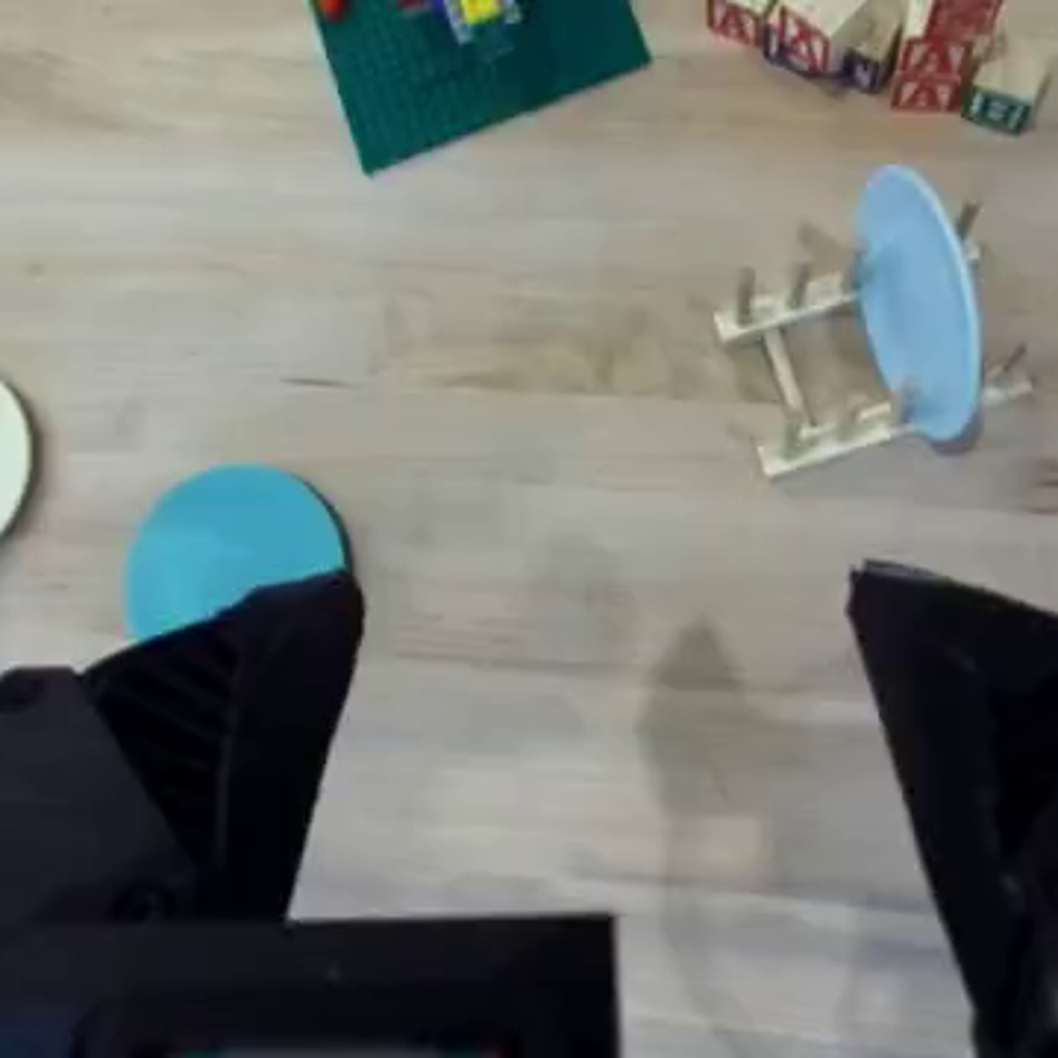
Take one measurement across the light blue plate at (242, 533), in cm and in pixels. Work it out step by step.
Physical size ≈ 10.7 cm
Opposite edges: (127, 573), (320, 502)
Size in pixels = √((320 − 127)² + (573 − 502)²) = 206 px
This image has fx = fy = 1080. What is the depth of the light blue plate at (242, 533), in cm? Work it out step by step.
Distance from the camera = focal length × physical size ÷ size in pixels = 1080 × 10.7 ÷ 206 = 56.1 cm
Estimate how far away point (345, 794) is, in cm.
51.5
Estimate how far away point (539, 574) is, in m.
0.520
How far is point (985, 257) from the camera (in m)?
0.515
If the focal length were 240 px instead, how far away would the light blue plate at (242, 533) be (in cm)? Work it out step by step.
Distance from the camera = focal length × physical size ÷ size in pixels = 240 × 10.7 ÷ 206 = 12.5 cm
